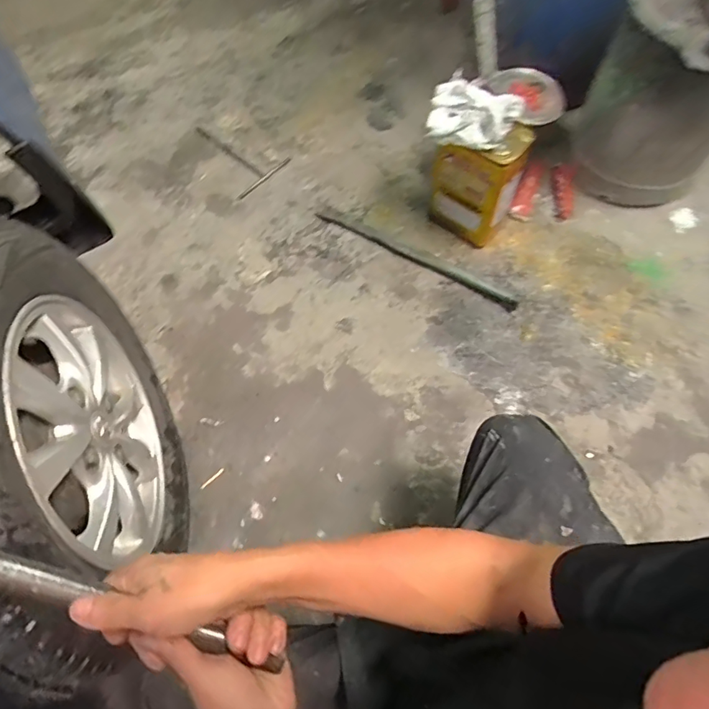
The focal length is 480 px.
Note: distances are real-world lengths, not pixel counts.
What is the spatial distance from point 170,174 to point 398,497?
3.673 ft

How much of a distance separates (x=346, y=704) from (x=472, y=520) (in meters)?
0.24

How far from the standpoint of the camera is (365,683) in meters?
0.50

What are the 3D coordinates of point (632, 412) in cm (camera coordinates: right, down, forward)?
(54.2, 11.2, 92.8)

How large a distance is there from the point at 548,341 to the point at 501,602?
0.74m

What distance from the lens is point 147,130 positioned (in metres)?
1.53

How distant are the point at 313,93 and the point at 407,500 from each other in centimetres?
118.8

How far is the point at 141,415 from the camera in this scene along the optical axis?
2.885 feet

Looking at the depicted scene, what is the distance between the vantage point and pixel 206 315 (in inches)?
44.97

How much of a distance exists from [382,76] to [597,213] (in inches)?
26.97

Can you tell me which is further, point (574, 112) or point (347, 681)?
point (574, 112)

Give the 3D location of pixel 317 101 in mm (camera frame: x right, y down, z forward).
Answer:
(-110, -753, 1420)

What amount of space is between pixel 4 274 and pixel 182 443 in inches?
21.65

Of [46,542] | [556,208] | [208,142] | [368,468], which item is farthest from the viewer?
[208,142]

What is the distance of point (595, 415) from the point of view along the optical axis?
93.2 cm

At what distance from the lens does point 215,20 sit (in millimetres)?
1612

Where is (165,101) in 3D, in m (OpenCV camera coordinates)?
(-0.581, -0.777, 1.466)

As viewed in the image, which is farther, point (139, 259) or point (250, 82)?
point (250, 82)

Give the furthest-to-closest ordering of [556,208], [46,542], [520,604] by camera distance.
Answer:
[556,208] > [46,542] > [520,604]

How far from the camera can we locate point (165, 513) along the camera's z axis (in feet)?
2.74

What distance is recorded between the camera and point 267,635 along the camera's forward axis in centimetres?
39.8

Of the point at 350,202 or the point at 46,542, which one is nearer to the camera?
the point at 46,542

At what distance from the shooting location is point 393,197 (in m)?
1.31
